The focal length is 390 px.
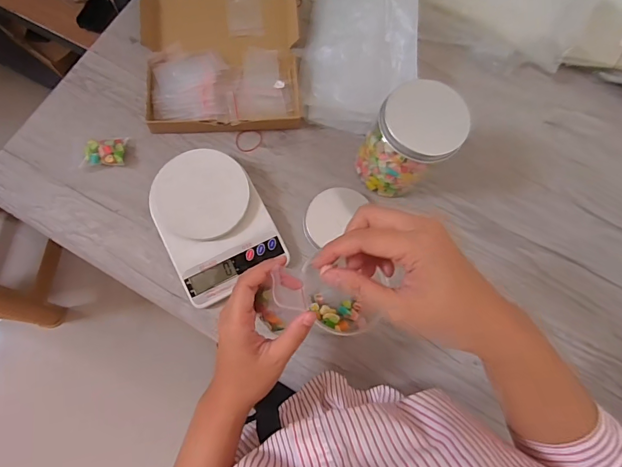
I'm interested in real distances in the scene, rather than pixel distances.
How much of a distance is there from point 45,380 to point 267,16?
82.80 inches

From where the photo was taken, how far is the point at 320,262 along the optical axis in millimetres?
262

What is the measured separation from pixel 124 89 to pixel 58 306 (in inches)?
35.50

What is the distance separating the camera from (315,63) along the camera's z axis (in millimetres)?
550

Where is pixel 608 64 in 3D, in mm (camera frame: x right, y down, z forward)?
(416, -242, 600)

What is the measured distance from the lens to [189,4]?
21.79 inches

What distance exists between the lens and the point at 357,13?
54.7cm

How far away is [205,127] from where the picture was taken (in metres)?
0.488

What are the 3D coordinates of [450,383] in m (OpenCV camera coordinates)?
(0.157, 0.171, 0.485)

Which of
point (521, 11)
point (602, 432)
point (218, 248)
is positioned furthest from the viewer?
point (521, 11)

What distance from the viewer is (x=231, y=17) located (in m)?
0.565

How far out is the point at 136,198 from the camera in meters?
0.482

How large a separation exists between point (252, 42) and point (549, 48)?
0.427 metres

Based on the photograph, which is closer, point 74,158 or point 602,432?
point 602,432

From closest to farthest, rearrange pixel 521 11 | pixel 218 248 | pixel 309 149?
pixel 218 248, pixel 309 149, pixel 521 11

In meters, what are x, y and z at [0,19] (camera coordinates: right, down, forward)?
(-0.993, -0.685, 1.097)

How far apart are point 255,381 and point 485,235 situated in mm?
380

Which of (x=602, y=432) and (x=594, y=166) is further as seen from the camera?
(x=594, y=166)

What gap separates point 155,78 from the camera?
0.503 meters

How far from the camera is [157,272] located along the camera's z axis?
456 mm

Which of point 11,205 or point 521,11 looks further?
point 521,11

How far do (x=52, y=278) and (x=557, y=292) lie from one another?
1176 mm

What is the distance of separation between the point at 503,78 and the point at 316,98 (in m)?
0.286
